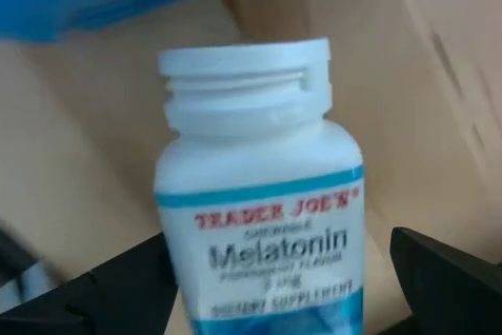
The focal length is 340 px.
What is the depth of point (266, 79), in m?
0.070
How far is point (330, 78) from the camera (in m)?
0.102
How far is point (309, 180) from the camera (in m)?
0.074
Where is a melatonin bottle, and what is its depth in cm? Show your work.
Pixel: (261, 200)
Endpoints: (159, 215), (365, 201)
Size in the image = √((365 - 159)² + (215 - 201)²) = 206 px
Actual size ≈ 4.7 cm
Depth = focal length × actual size / size in the image = 340 × 4.7 / 206 = 7.8 cm
